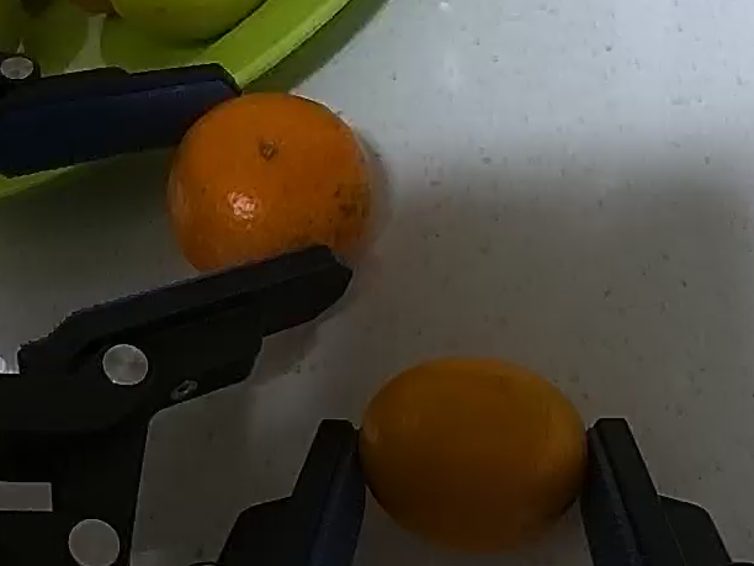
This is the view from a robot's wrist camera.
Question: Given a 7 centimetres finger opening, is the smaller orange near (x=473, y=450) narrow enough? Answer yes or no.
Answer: yes

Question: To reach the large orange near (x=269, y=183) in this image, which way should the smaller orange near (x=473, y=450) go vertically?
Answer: up

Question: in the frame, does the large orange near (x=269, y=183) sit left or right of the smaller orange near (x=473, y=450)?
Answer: left

